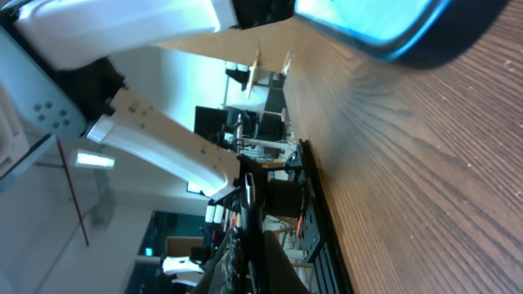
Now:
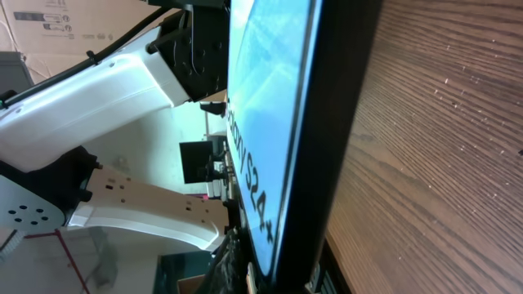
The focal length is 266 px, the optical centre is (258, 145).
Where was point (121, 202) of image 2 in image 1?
[140, 126]
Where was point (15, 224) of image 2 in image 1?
[38, 123]
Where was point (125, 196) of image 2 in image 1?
[145, 122]
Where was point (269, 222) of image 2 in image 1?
moved
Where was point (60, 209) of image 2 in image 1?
[83, 116]
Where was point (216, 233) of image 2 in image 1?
[224, 182]
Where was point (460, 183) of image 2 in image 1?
[509, 162]
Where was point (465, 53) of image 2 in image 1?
out of view
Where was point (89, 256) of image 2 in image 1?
[90, 195]
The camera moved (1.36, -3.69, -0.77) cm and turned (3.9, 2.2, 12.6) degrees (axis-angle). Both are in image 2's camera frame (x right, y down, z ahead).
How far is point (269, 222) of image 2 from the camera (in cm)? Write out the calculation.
Same point in image 1: it moved, so can't triangulate
Estimated depth: about 5.2 cm
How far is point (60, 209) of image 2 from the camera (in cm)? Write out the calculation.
Same point in image 1: (83, 116)
Lens distortion: small
With the camera's turn undone = (83, 116) rotated by (-3.9, -2.2, -12.6) degrees = (68, 175)
Shift in y = 175 - 209 = -34 px
Pixels from centre = 175 - 145 = 30 px
Depth = (focal length * move down - pixels from centre * move ahead) / shift = (266 * (-3.69) - 30 * (-0.77)) / (-34) = (-981.54 - (-23.1)) / (-34) = -958.44 / (-34) = 28.2 cm
